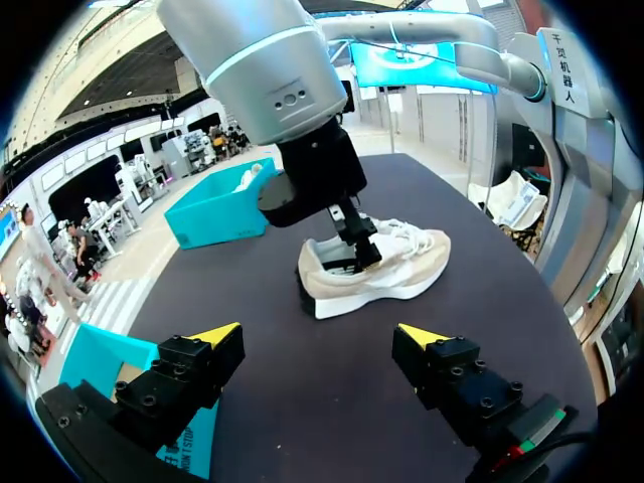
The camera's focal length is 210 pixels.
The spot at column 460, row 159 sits 312.2 cm from the camera.
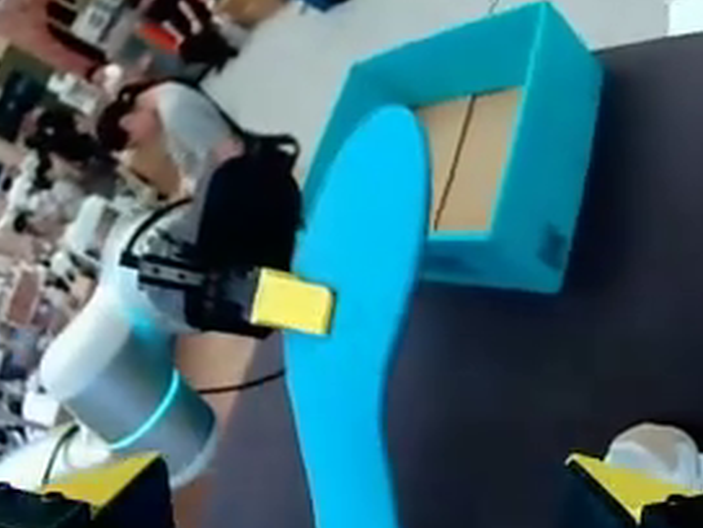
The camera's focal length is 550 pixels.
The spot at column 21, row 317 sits 341.3 cm from the camera.
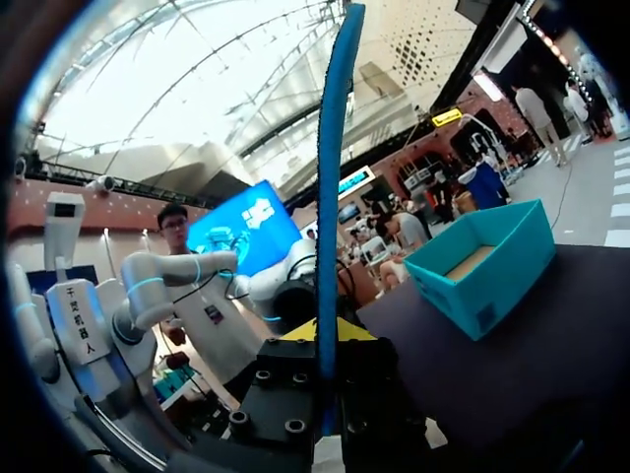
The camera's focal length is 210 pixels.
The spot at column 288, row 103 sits 490.4 cm from the camera.
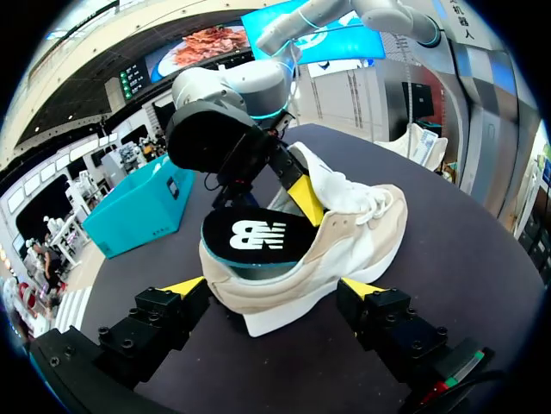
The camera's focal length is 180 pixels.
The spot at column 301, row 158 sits 14.5 cm from the camera.
